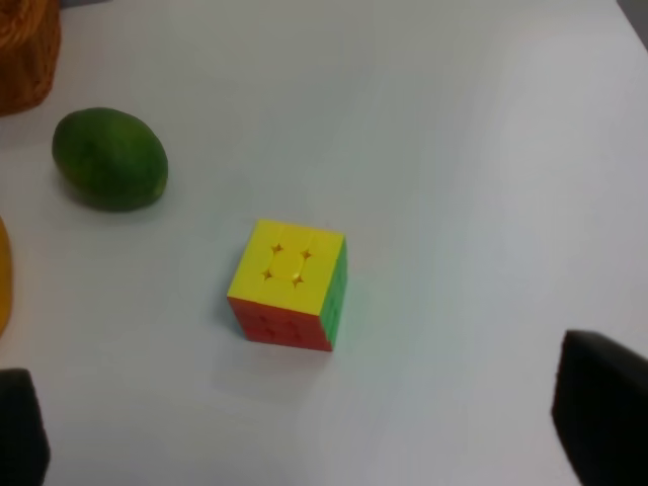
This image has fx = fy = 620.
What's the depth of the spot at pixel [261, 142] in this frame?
0.457 m.
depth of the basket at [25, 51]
0.443 m.
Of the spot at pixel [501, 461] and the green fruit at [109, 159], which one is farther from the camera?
The green fruit at [109, 159].
